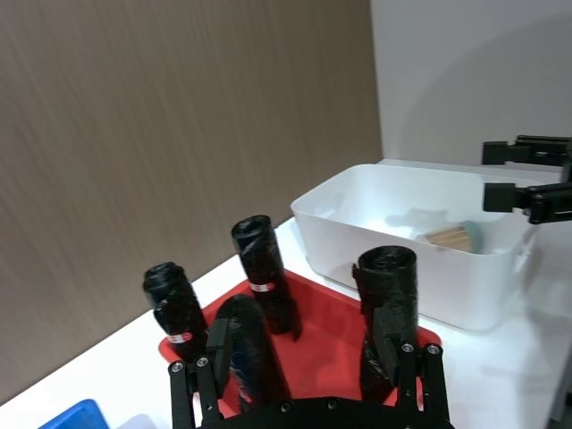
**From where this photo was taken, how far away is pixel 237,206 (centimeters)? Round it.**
65

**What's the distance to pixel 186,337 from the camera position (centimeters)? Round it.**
35

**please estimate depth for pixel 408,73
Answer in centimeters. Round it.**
82

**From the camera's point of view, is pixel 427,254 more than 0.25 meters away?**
yes

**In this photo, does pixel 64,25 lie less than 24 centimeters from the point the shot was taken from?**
no

